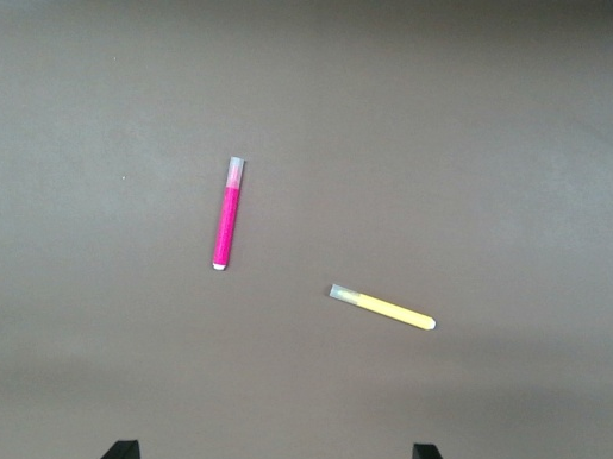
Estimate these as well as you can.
If a scanner bar swept this photo starting at its right side, which would it pass over sooner, the pink pen at column 220, row 256 or the yellow pen at column 342, row 294?
Answer: The yellow pen
Two claims: the pink pen at column 220, row 256 is to the left of the yellow pen at column 342, row 294, or the pink pen at column 220, row 256 is to the right of the yellow pen at column 342, row 294, from the camera's view. Which direction appears in the false claim: right or left?
Answer: Right
